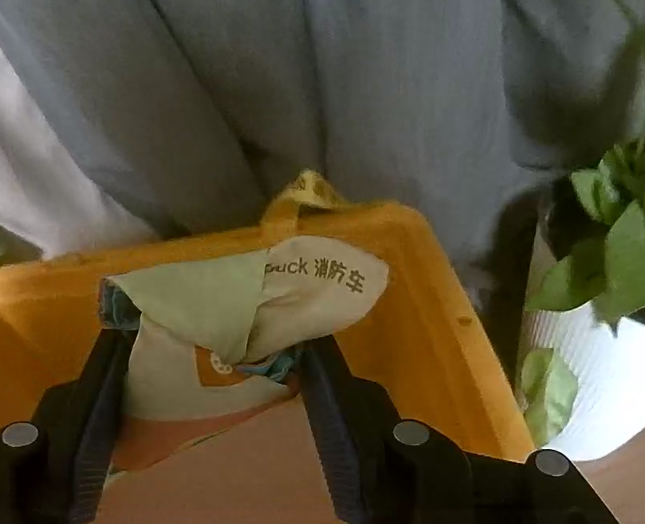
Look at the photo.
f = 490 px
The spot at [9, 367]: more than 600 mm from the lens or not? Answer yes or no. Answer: no
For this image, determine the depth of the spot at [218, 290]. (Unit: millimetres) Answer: 104 mm
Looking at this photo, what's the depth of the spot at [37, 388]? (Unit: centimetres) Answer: 29.5 cm
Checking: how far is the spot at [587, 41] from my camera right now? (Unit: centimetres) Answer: 26.5 cm
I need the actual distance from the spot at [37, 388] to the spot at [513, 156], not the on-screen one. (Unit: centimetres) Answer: 40.5 cm
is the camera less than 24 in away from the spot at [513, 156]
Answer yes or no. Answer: yes
